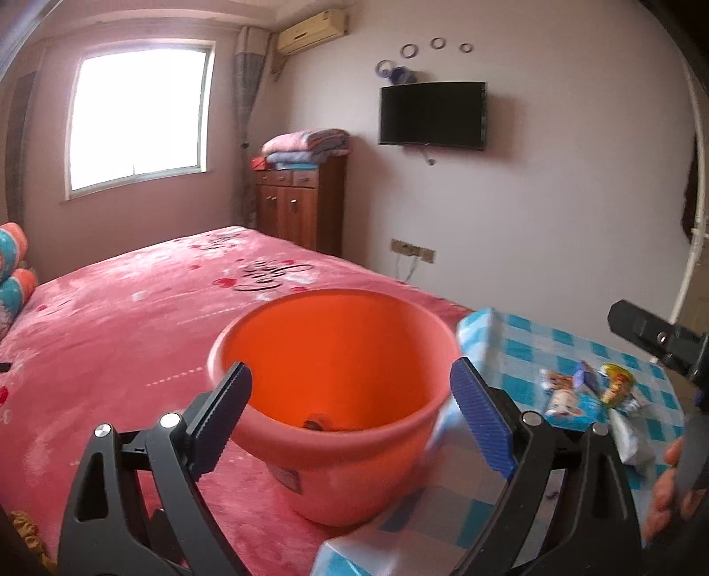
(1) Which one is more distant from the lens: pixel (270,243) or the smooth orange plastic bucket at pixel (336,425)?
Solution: Pixel (270,243) is the more distant one.
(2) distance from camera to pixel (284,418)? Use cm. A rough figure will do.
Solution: That's 31 centimeters.
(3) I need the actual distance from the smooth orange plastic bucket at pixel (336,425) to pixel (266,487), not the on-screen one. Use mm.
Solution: My estimate is 139 millimeters.
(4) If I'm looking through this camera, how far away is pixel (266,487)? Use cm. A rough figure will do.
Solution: Roughly 28 centimeters.
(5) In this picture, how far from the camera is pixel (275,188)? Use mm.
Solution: Approximately 2137 millimeters.
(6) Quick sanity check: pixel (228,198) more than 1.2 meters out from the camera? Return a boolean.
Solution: True
